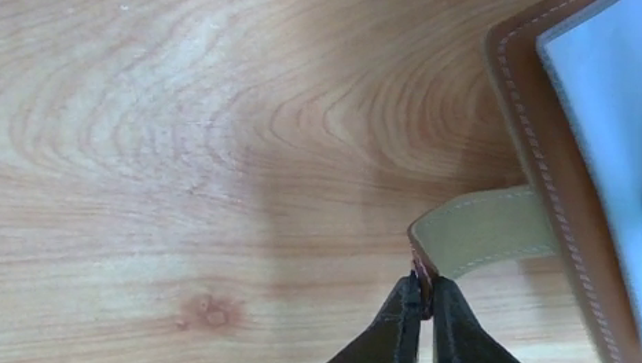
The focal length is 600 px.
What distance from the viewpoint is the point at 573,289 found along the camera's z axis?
0.14 metres

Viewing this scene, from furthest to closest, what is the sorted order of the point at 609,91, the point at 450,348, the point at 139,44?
the point at 139,44
the point at 609,91
the point at 450,348

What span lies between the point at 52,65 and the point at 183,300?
0.217 ft

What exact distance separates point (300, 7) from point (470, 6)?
0.04 m

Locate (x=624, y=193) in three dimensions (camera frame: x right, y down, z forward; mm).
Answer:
(75, 3, 137)

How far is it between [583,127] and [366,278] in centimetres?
7.3

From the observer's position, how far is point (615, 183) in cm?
13.6

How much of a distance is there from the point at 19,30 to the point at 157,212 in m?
0.05

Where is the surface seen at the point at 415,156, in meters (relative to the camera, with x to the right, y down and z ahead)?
(0.026, -0.007, 0.163)

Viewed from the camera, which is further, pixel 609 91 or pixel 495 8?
pixel 495 8

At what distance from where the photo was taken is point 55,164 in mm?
161

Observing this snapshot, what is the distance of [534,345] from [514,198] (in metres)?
0.06

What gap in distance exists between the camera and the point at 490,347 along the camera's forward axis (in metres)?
0.09

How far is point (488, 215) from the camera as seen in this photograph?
15.0 cm

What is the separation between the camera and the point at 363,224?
166 mm

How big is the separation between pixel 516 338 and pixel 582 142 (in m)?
0.07

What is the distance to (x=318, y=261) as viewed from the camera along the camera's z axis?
0.551 ft

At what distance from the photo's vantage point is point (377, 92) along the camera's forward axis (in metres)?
0.16

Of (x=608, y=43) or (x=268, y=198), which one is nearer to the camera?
(x=608, y=43)

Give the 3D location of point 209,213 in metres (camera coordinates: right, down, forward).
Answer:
(-0.028, 0.009, 0.164)

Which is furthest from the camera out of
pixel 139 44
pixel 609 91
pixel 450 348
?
pixel 139 44

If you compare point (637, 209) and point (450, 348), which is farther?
point (637, 209)

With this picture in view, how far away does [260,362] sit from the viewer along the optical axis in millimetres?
173
